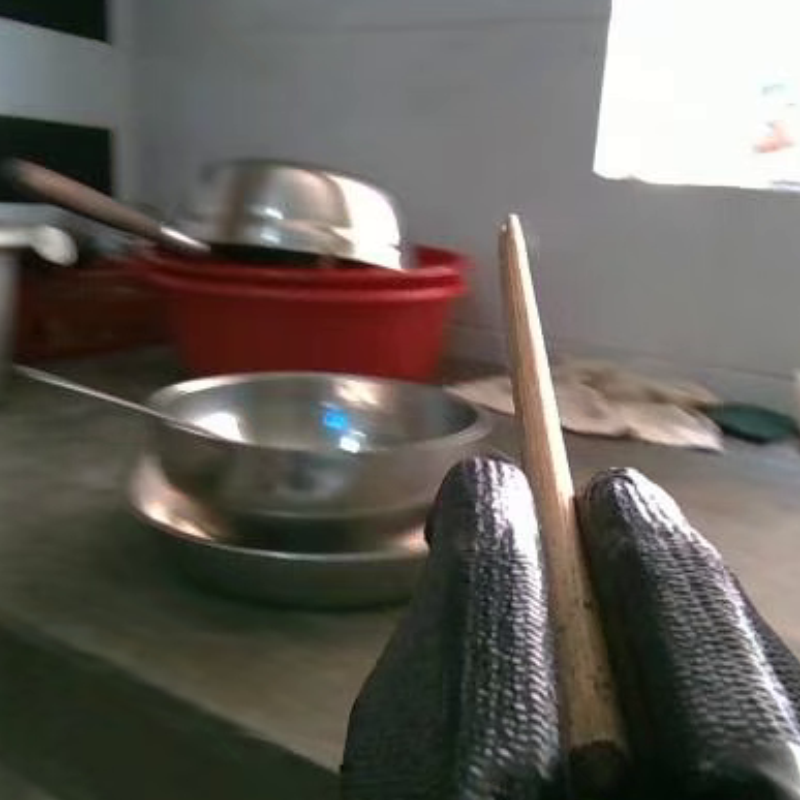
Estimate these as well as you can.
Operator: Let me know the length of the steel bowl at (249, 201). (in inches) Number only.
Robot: 6.6
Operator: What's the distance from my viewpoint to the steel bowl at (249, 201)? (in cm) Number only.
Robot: 64.4
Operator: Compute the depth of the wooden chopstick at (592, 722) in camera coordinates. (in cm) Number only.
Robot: 6.6
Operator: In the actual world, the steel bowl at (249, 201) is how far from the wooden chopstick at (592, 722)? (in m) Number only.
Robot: 0.638
